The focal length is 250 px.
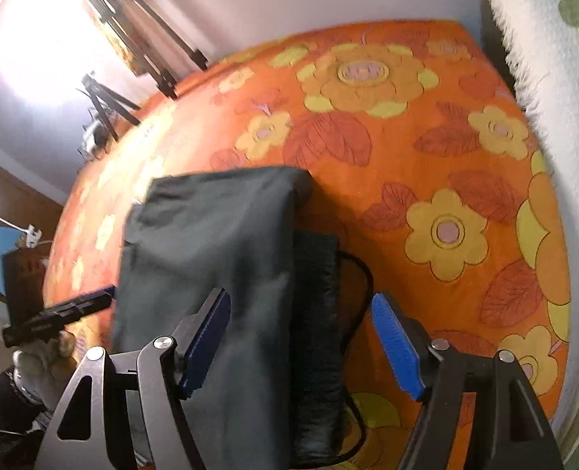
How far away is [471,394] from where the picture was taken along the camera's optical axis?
0.330 ft

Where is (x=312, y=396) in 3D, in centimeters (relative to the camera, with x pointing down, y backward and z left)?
(8.8, -11.6, -1.2)

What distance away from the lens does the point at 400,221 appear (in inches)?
6.35

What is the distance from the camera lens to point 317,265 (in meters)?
0.14

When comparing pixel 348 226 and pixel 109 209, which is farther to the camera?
pixel 109 209

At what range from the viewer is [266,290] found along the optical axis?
13.4 centimetres

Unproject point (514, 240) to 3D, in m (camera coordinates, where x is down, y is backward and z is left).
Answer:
(0.005, -0.120, -0.153)

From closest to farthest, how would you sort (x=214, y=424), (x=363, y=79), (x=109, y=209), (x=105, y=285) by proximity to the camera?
(x=214, y=424), (x=363, y=79), (x=105, y=285), (x=109, y=209)

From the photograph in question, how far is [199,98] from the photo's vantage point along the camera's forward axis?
360mm

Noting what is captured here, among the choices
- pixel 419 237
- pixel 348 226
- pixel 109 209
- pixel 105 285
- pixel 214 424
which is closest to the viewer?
pixel 214 424

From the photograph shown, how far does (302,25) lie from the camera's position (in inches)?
12.62

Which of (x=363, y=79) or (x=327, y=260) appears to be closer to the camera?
(x=327, y=260)

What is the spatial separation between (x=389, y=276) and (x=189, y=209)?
164mm

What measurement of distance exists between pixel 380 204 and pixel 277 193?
75mm

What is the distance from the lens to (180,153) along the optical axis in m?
0.31

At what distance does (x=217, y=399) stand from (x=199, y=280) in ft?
0.26

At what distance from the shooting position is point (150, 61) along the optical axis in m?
0.39

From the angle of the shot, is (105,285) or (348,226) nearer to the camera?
(348,226)

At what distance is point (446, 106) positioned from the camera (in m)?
0.18

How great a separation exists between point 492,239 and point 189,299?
211 millimetres

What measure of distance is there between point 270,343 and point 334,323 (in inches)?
1.43

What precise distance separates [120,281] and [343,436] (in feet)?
0.81

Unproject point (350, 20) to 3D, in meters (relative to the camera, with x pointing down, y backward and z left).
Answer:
(-0.353, -0.292, -0.097)
